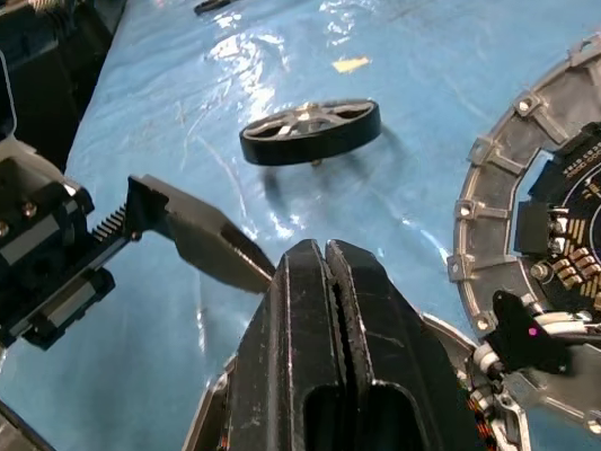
the rotor at [309, 131] depth (from camera) (centimeters): 23.6
nearer the camera, the surface at [523, 290] or the surface at [177, 330]: surface at [523, 290]
3D distance between the rotor at [309, 131] and the surface at [177, 330] (centimeters): 12.1
the surface at [577, 417] ↔ the surface at [523, 290] distance (centimeters): 3.0
